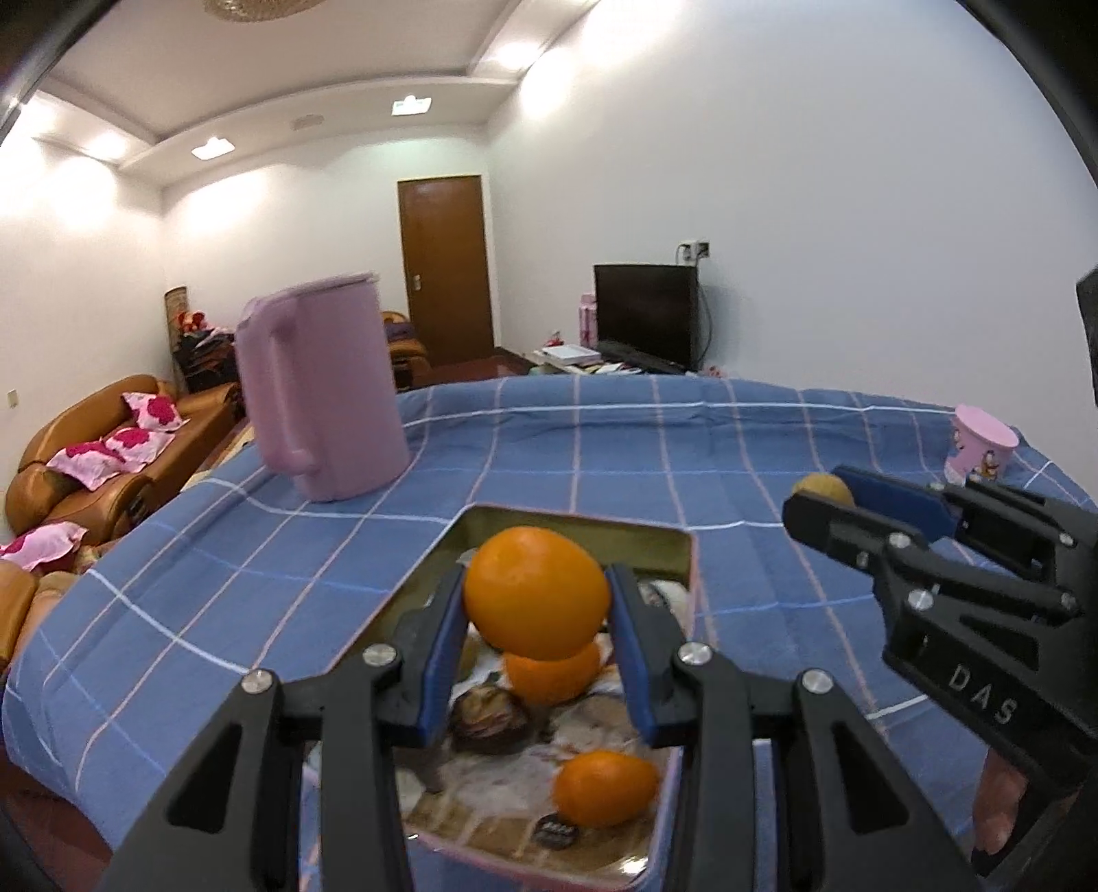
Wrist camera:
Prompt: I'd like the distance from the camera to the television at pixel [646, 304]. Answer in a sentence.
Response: The camera is 173.6cm from the television at pixel [646, 304].

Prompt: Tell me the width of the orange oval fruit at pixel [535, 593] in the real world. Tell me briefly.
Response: About 3.7cm, judging by the image.

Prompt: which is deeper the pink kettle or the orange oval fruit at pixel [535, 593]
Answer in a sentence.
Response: The pink kettle is more distant.

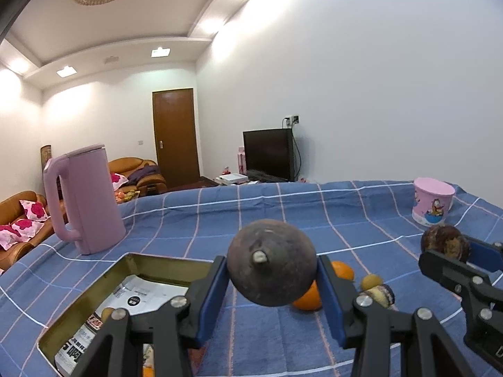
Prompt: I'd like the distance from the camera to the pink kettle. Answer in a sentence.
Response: The camera is 31.6cm from the pink kettle.

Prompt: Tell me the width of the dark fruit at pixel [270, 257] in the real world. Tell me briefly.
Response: About 4.6cm, judging by the image.

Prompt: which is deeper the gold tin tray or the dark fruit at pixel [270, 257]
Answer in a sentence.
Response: The gold tin tray is more distant.

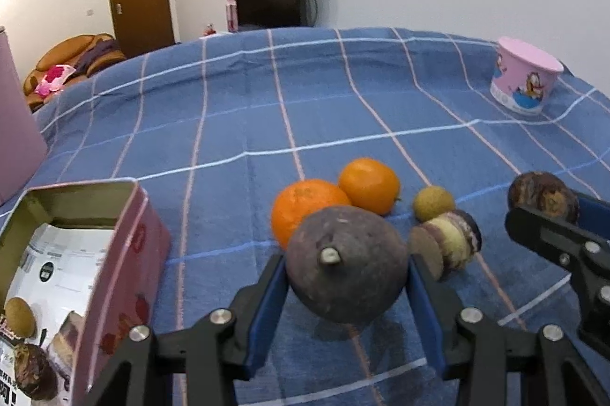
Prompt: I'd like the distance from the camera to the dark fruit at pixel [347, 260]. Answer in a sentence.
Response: The camera is 9.4cm from the dark fruit at pixel [347, 260].

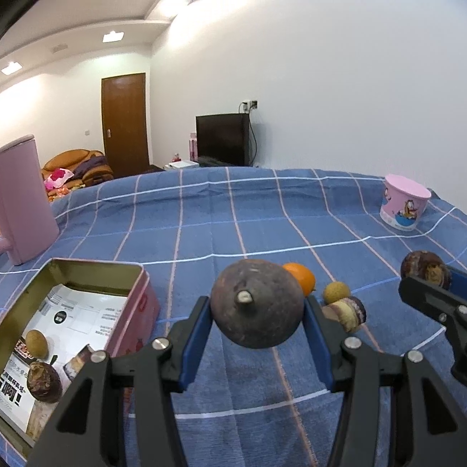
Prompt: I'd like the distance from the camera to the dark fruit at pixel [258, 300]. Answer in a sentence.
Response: The camera is 9.4cm from the dark fruit at pixel [258, 300].

